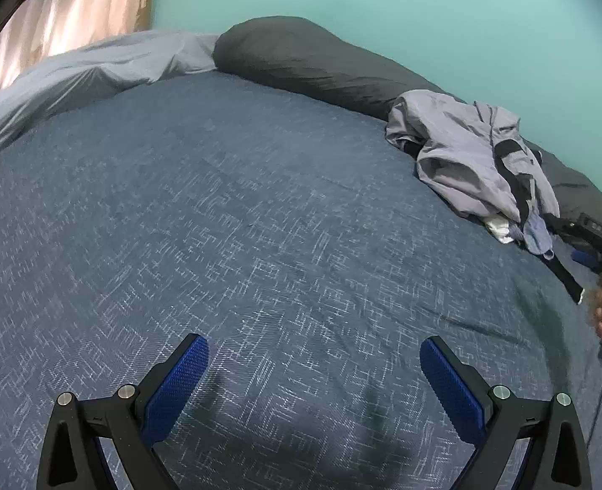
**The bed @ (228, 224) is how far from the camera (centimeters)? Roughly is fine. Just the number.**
25

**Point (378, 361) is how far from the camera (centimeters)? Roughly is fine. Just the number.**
18

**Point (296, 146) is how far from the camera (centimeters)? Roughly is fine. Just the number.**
42

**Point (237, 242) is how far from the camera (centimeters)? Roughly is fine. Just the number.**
24

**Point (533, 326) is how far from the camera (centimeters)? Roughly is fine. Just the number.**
25

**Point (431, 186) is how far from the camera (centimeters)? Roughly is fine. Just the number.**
44

